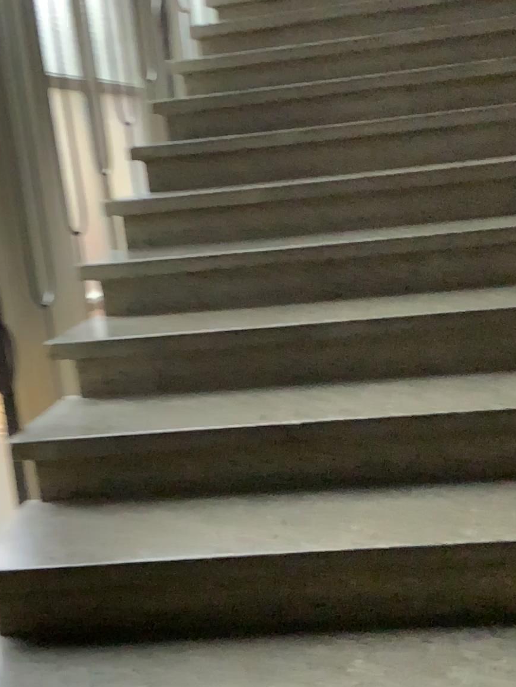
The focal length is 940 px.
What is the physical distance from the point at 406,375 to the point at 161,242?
3.38 ft

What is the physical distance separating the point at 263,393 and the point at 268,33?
2.24 m

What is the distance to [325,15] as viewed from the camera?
3.94m

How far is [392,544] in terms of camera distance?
175 centimetres

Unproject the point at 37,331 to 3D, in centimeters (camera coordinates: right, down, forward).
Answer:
(-74, -4, 318)

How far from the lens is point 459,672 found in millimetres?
1560

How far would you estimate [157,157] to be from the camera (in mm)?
3280

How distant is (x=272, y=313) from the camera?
2.41m

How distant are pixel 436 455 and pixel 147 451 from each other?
63cm

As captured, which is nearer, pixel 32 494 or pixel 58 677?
pixel 58 677

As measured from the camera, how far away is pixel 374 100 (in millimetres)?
3258

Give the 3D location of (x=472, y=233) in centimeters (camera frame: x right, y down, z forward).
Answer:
(59, -30, 255)

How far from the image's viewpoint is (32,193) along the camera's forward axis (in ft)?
9.82

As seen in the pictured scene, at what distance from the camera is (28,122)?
9.62ft

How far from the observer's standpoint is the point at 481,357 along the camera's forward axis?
7.41 ft

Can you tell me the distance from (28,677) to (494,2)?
3.01m

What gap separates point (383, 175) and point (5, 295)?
4.28 feet

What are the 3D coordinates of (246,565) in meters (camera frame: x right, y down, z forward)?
(-0.02, 0.42, 1.77)

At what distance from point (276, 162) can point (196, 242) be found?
1.48ft

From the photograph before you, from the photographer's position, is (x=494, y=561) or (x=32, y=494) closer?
(x=494, y=561)
